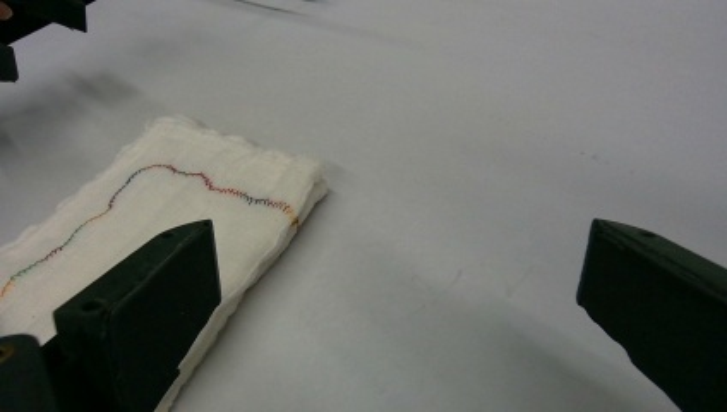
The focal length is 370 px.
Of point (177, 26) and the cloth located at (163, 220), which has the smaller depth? the cloth located at (163, 220)
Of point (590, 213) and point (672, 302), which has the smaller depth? point (672, 302)
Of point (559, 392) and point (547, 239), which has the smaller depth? point (559, 392)
